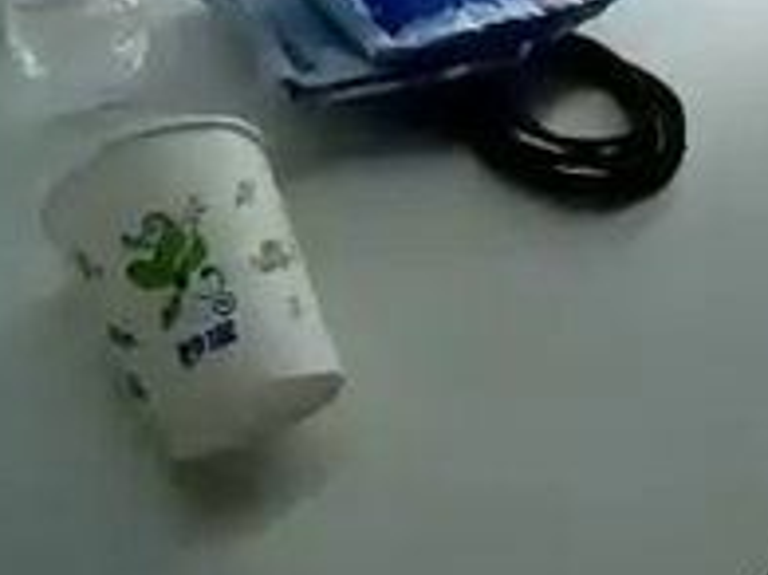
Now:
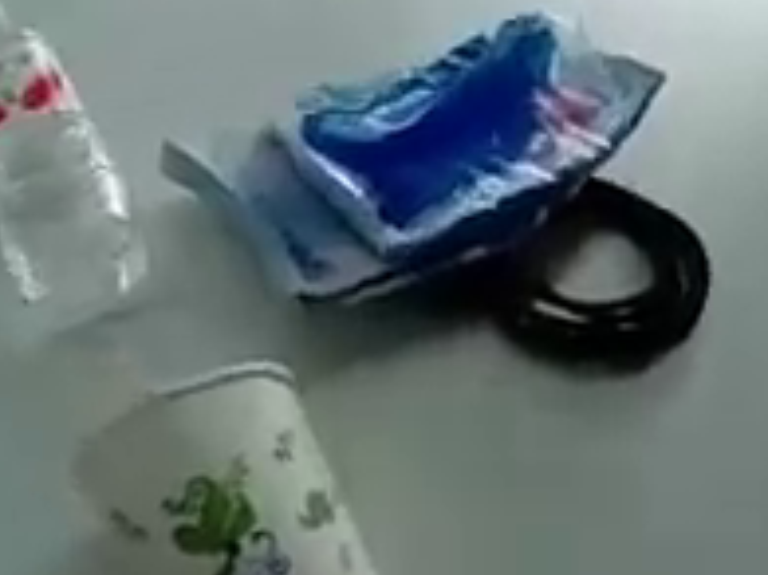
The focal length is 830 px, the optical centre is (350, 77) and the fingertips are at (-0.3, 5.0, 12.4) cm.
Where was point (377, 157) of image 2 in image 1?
out of view
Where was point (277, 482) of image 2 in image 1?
[233, 225]
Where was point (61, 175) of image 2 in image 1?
out of view
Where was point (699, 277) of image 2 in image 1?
[675, 139]
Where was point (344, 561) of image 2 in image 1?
[294, 310]
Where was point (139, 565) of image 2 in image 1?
[94, 308]
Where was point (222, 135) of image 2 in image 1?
out of view
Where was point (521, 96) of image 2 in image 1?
out of view
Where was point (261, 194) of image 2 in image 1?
[263, 6]
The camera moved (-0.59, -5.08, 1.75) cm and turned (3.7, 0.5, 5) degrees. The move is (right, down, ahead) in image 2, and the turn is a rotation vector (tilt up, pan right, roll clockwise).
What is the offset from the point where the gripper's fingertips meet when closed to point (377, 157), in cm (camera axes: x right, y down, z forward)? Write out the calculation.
Match in image 1: out of view, so can't triangulate
Depth ~ 31.5 cm
Right of the camera = (x - centre x) * depth / focal length = (377 - 350) * 31.5 / 830 = 1.0 cm
Down from the camera = (y - centre y) * depth / focal length = (157 - 77) * 31.5 / 830 = 3.0 cm
From the fingertips = (right, down, depth) - fingertips = (1.0, 3.0, 31.5) - (-0.3, 5.0, 12.4) = (1.3, -2.0, 19.1) cm
Is that point where the fingertips would close? no
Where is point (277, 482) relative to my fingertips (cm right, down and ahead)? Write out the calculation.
Match in image 1: (233, 225)
Lens distortion: too large to triangulate
Depth ~ 19.8 cm
Right of the camera ~ -1.9 cm
Down from the camera ~ 10.6 cm
From the fingertips = (right, down, depth) - fingertips = (-1.9, 10.6, 19.8) - (-0.3, 5.0, 12.4) = (-1.6, 5.6, 7.4) cm
Is that point where the fingertips would close? no
